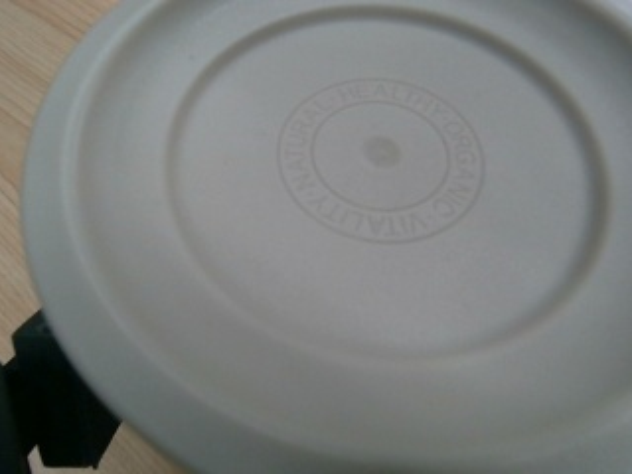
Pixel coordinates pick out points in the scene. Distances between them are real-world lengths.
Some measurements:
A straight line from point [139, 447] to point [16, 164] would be 120 millimetres long.
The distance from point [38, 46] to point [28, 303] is 133 millimetres.
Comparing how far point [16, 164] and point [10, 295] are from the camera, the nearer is point [10, 295].
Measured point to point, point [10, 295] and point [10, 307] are 4 millimetres apart.
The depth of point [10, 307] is 138 millimetres.
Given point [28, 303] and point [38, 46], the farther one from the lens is point [38, 46].
